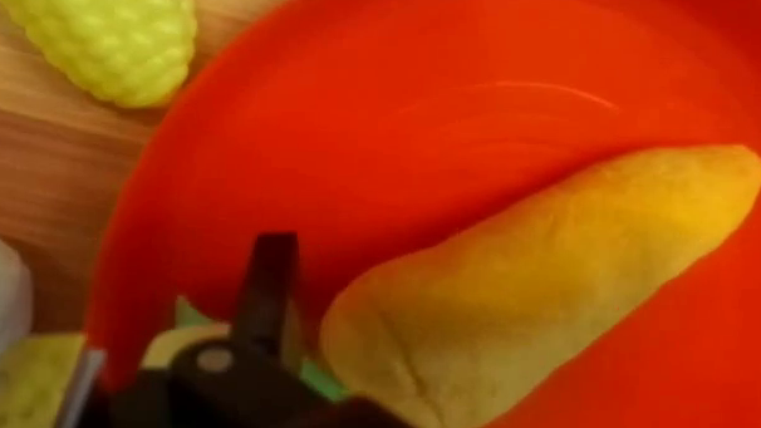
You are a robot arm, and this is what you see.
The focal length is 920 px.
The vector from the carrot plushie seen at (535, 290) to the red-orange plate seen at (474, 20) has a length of 0.06 meters.
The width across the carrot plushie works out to 0.03 meters.
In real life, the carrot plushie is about 0.10 meters long.
